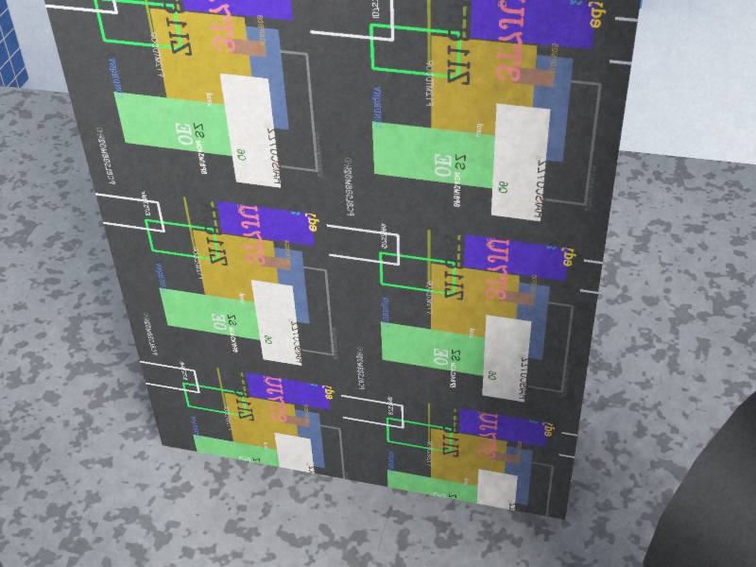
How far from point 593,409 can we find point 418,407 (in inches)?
4.60

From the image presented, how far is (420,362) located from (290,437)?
0.088 m

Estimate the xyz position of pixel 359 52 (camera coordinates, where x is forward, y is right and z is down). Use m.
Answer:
(0.345, -0.006, -0.074)

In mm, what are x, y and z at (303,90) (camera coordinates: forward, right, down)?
(360, -25, -65)

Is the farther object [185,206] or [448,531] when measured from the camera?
[448,531]

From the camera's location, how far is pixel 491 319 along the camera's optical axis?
410 millimetres

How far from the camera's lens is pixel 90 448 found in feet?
1.712

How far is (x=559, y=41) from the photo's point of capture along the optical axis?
0.325 meters

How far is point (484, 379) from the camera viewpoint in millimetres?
433

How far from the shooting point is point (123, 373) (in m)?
0.558

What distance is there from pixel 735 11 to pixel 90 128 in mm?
2269

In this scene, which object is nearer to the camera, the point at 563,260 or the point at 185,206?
the point at 563,260

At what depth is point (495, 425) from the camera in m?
0.450

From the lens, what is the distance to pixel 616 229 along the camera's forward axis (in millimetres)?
631

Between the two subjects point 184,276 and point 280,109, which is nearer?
point 280,109

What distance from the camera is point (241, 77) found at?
1.190 ft

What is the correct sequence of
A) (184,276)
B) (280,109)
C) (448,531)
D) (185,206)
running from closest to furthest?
(280,109) → (185,206) → (184,276) → (448,531)

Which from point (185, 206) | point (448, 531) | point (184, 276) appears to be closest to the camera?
point (185, 206)

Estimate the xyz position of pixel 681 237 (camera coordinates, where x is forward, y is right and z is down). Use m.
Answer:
(0.623, 0.176, -0.027)

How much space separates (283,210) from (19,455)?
215mm

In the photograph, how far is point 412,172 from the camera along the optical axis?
37.2 cm

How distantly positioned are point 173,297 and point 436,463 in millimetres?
137

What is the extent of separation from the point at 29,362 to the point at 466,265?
0.280 metres
